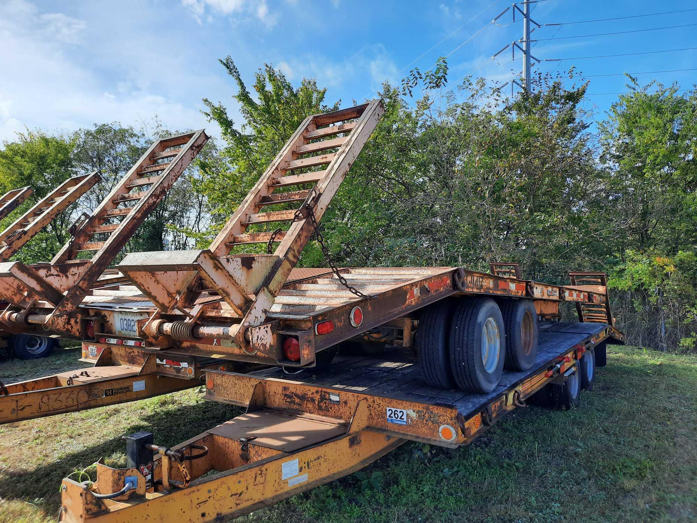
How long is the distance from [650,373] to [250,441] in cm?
831

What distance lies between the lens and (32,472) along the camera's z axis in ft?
14.4

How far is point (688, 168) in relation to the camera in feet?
47.0

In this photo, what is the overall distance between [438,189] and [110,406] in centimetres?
1006

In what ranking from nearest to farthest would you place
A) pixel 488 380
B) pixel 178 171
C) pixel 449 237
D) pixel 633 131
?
1. pixel 488 380
2. pixel 178 171
3. pixel 449 237
4. pixel 633 131

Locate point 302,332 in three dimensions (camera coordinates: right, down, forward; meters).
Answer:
(-0.27, 0.42, 2.76)

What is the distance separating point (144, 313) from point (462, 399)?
9.03 feet

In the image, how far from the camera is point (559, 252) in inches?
513

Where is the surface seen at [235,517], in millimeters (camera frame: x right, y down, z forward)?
(-608, 1373, 2508)

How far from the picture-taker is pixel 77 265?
15.8ft

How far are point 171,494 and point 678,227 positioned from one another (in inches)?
600

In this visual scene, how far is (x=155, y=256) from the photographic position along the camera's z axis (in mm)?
2686

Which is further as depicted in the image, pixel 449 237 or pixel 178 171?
pixel 449 237

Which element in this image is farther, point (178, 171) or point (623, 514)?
point (178, 171)

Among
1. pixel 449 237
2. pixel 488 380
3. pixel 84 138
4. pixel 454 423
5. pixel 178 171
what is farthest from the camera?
pixel 84 138

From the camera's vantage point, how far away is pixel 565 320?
42.0ft

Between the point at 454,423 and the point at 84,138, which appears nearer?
the point at 454,423

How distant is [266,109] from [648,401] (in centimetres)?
1083

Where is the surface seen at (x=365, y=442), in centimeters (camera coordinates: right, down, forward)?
(12, 130, 334)

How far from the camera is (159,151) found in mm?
5875

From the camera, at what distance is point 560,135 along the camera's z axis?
45.2 ft

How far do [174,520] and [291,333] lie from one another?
109 cm

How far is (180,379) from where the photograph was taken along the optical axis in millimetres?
5117
